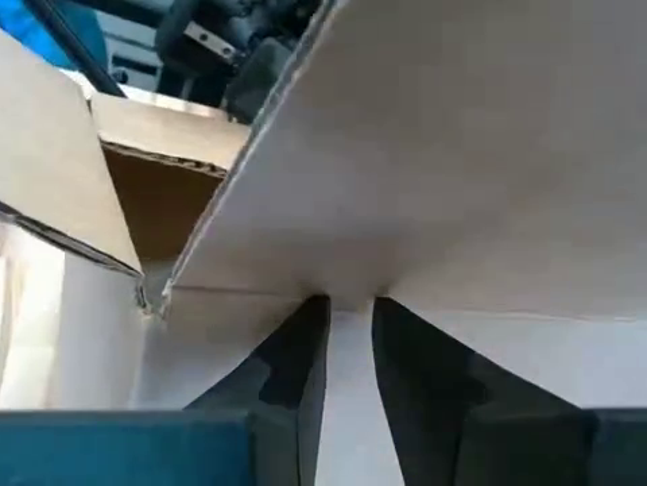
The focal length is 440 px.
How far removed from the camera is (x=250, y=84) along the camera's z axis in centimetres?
33.1

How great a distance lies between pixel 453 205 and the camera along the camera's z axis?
0.08 m

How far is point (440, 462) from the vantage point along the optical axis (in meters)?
0.07

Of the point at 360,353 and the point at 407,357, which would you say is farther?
the point at 360,353

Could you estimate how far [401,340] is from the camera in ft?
0.27

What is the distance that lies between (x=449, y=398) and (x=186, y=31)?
321 mm

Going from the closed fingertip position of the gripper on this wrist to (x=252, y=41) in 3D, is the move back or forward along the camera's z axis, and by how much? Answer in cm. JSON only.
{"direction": "forward", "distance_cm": 21.1}

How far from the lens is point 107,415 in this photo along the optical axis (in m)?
0.03

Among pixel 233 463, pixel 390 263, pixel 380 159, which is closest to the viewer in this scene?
pixel 233 463

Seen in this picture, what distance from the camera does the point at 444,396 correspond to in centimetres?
6.5

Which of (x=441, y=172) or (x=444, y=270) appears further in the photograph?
(x=444, y=270)

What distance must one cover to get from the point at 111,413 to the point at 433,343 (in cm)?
5.7

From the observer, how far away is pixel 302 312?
3.59 inches

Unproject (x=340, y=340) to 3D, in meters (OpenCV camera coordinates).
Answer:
(0.004, 0.025, 0.112)

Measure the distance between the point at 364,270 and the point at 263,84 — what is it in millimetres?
271

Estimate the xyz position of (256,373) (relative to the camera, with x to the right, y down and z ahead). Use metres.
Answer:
(-0.010, 0.019, 0.065)

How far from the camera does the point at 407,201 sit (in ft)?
0.26

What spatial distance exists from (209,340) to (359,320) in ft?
0.12

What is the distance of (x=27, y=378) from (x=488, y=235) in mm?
401

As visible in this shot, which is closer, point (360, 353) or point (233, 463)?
point (233, 463)

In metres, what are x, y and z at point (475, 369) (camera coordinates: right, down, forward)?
(0.024, 0.020, 0.069)

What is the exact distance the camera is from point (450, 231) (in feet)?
0.29

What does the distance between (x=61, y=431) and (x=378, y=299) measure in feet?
0.26

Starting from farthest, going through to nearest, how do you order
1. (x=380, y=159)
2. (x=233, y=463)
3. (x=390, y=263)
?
(x=390, y=263)
(x=380, y=159)
(x=233, y=463)

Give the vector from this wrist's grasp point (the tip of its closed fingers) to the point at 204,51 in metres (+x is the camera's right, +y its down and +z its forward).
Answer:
(-0.096, -0.160, 0.211)

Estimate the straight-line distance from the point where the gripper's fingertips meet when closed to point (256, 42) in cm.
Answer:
27.6
